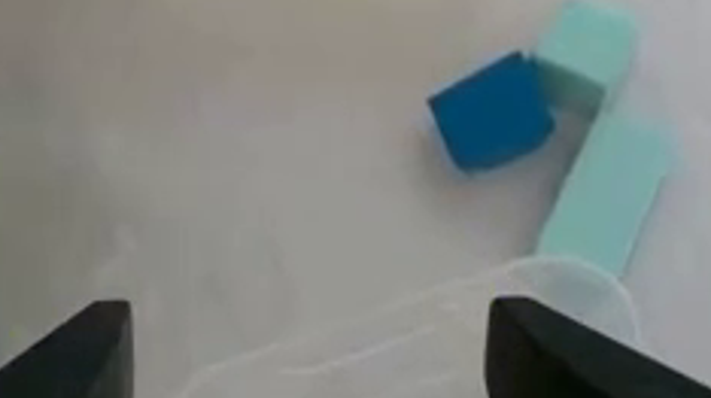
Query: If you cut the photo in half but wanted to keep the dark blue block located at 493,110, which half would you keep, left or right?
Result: right
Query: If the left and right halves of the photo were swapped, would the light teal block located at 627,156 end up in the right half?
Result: no
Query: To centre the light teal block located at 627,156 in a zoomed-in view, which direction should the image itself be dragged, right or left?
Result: left
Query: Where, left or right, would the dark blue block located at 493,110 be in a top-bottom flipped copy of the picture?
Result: right
